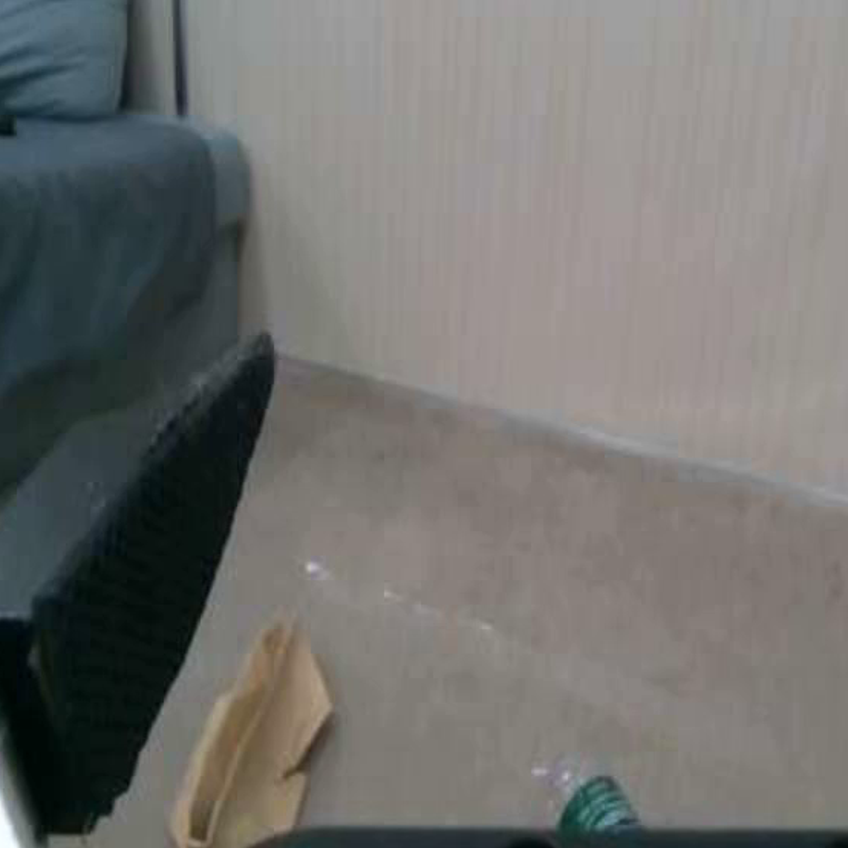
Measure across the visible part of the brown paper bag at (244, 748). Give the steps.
Real span ≈ 8.4 cm
Endpoints: (202, 734), (306, 769)
Apparent span = √((306 − 202)² + (769 − 734)²) = 110 px
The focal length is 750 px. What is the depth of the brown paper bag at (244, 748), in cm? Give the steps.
Depth = focal length × real span ÷ apparent span = 750 × 8.4 ÷ 110 = 57.3 cm
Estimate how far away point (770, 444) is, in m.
1.06
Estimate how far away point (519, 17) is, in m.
1.04
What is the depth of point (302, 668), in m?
0.67
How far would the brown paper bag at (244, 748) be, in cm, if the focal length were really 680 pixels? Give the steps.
Depth = focal length × real span ÷ apparent span = 680 × 8.4 ÷ 110 = 51.9 cm
